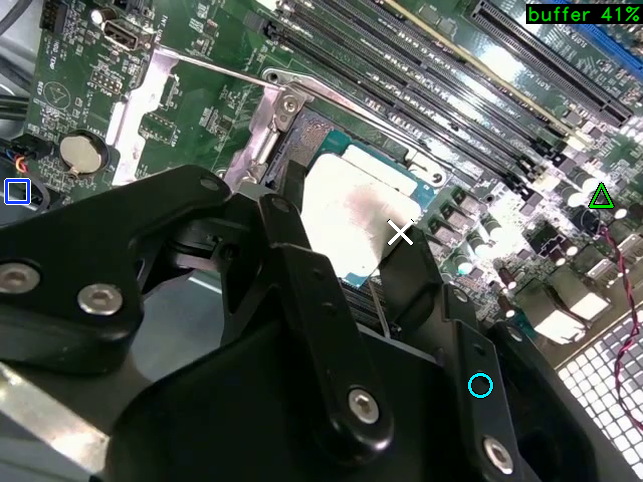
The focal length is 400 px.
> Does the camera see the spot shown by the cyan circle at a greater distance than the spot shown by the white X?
No.
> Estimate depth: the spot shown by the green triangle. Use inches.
Around 8.2 inches.
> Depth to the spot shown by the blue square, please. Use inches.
Around 8.3 inches.
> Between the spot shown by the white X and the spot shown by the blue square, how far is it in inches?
Around 8.0 inches.
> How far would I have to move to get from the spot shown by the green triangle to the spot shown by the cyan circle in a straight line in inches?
Around 7.1 inches.
